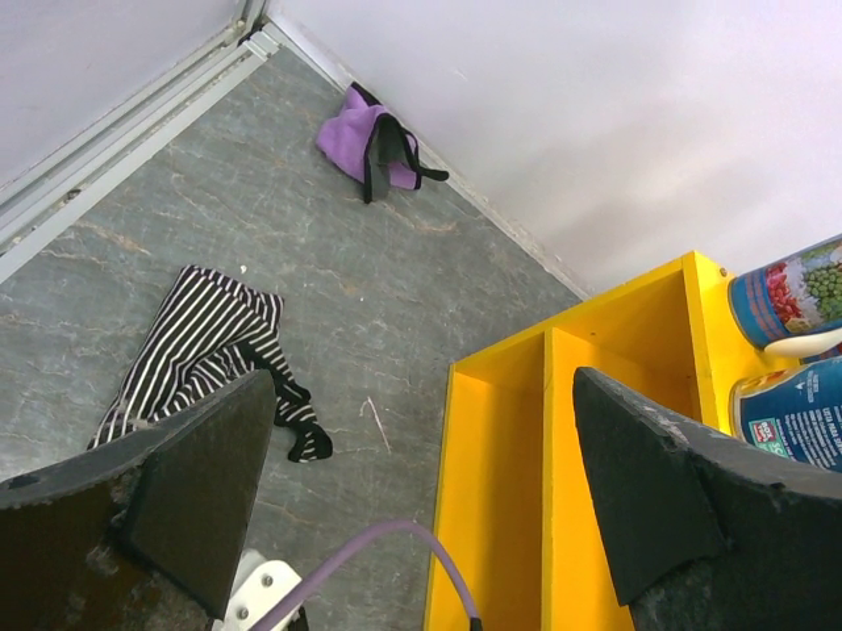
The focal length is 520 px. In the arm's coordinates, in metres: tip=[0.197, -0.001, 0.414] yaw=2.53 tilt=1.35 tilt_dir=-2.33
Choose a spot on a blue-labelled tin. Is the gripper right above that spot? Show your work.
Blue-labelled tin: at (784, 410)
Spot straight below the gripper: (182, 494)
Offset right in the picture ≈ 0.284 m
Offset up in the picture ≈ 0.031 m
Picture right, in the arm's axes = (cos(yaw), sin(yaw)) = (cos(2.53), sin(2.53)) = (-0.819, 0.574)
Picture up, in the arm's axes = (-sin(yaw), cos(yaw)) = (-0.574, -0.819)
Move = offset right · picture right + offset up · picture up = 0.284 · (-0.819, 0.574) + 0.031 · (-0.574, -0.819) = (-0.250, 0.138) m
Goal = tip + move = (0.197, -0.001) + (-0.250, 0.138) = (-0.053, 0.137) m
Length of the move = √((-0.250)² + 0.138²) = 0.286 m
Lined up (within 0.02 m)? 0.286 ≥ 0.02, so no
